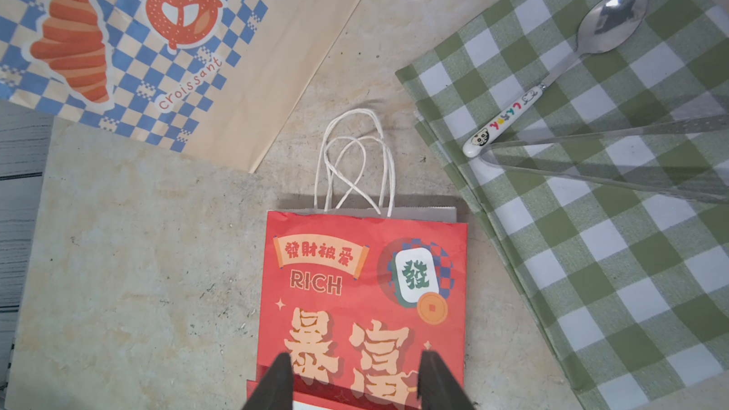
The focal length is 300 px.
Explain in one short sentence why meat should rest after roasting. Resting lets the juices settle back through the meat, so less runs out when it is carved.
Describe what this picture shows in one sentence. A red paper bag with Chinese lettering lies on a worn, light-coloured surface, near a brown paper item with pastry drawings and a green and white checked cloth with a spoon and clear tongs on it.
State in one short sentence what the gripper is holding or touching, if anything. The dark gripper fingers are at the bottom edge over a red item, but it's unclear whether they are holding it.
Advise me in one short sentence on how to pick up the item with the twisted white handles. Lift it gently by both handles together so that it stays balanced and the paper doesn't tear.
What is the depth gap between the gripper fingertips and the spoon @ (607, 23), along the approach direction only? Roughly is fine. It's 21 centimeters.
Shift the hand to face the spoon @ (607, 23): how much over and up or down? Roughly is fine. 20 centimeters to the right and 9 centimeters up.
